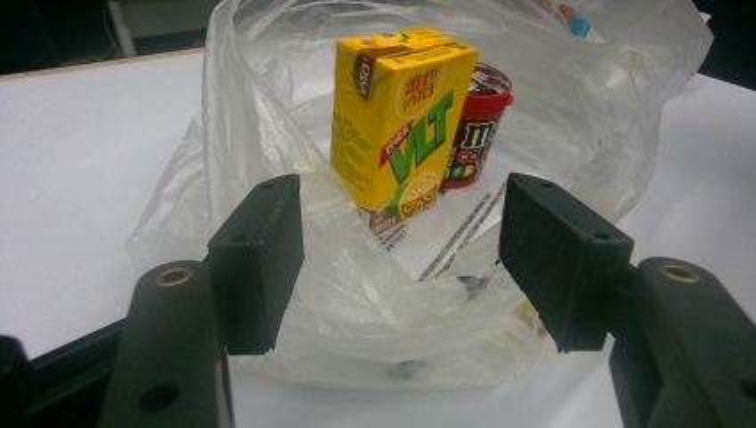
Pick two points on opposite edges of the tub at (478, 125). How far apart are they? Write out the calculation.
Physical size ≈ 8.2 cm
Edges: (464, 187), (497, 70)
Size in pixels = √((497 - 464)² + (187 - 70)²) = 122 px
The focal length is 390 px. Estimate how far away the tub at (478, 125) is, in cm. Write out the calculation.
Depth = focal length · physical size / size in pixels = 390 · 8.2 / 122 = 26.2 cm
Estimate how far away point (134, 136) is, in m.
0.290
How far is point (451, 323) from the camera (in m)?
0.145
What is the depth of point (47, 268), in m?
0.196
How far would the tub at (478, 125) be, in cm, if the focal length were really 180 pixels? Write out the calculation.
Depth = focal length · physical size / size in pixels = 180 · 8.2 / 122 = 12.1 cm
